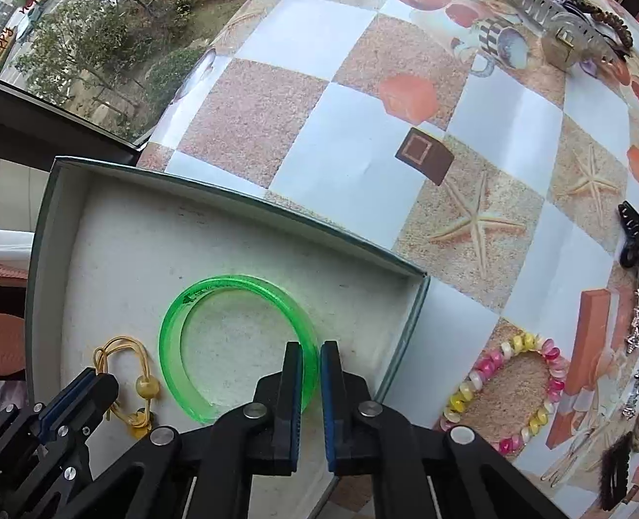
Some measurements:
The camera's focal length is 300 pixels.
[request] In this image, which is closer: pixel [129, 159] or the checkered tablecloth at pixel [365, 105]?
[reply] the checkered tablecloth at pixel [365, 105]
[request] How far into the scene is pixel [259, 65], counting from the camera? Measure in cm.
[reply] 14.4 cm
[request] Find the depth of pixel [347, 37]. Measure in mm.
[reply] 138 mm
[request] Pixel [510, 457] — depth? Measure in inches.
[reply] 4.5 in
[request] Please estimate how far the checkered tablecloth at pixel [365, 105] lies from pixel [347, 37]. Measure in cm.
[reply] 5.2 cm
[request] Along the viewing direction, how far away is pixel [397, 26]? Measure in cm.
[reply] 13.4 cm
